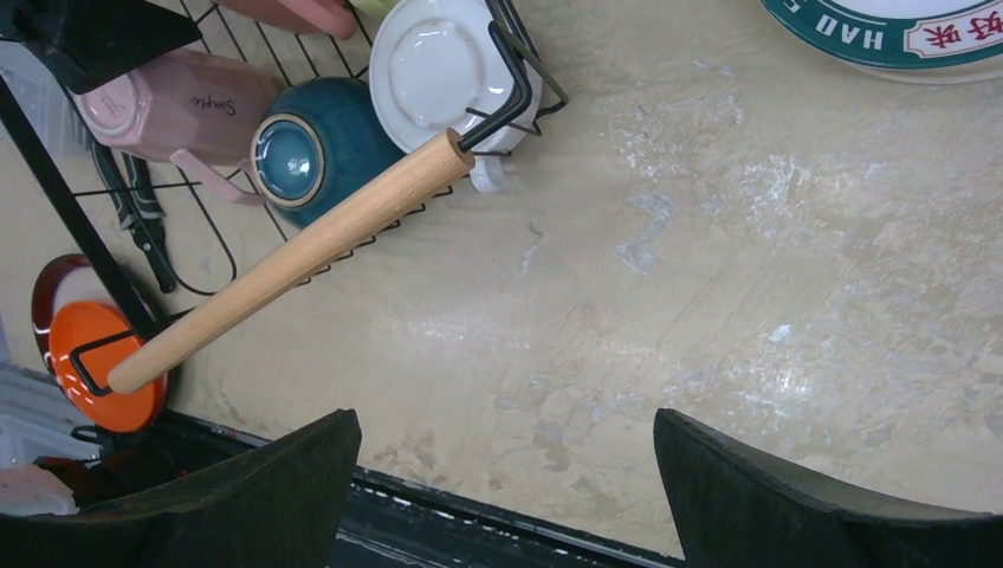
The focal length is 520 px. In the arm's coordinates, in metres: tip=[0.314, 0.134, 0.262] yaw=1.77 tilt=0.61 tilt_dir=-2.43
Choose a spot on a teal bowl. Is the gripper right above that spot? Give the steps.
Teal bowl: at (322, 150)
Going straight down, the gripper lands at: (614, 270)
Error right in the image ≈ -0.180 m
Error up in the image ≈ 0.085 m
Image right, in the arm's axes = (cos(yaw), sin(yaw)) = (cos(1.77), sin(1.77)) = (-0.198, 0.980)
Image up, in the arm's axes = (-sin(yaw), cos(yaw)) = (-0.980, -0.198)
Move = error right × image right + error up × image up = -0.180 × (-0.198, 0.980) + 0.085 × (-0.980, -0.198) = (-0.048, -0.193) m
New position = tip + move = (0.314, 0.134) + (-0.048, -0.193) = (0.266, -0.059) m
Length of the move = √((-0.048)² + (-0.193)²) = 0.199 m
Lined up (within 0.02 m)? 0.199 ≥ 0.02, so no
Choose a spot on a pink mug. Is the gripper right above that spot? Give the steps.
Pink mug: at (175, 113)
Going straight down, the gripper lands at: (614, 270)
Error right in the image ≈ -0.261 m
Error up in the image ≈ 0.109 m
Image right, in the arm's axes = (cos(yaw), sin(yaw)) = (cos(1.77), sin(1.77)) = (-0.198, 0.980)
Image up, in the arm's axes = (-sin(yaw), cos(yaw)) = (-0.980, -0.198)
Move = error right × image right + error up × image up = -0.261 × (-0.198, 0.980) + 0.109 × (-0.980, -0.198) = (-0.055, -0.277) m
New position = tip + move = (0.314, 0.134) + (-0.055, -0.277) = (0.259, -0.143) m
Length of the move = √((-0.055)² + (-0.277)²) = 0.282 m
Lined up (within 0.02 m)? 0.282 ≥ 0.02, so no
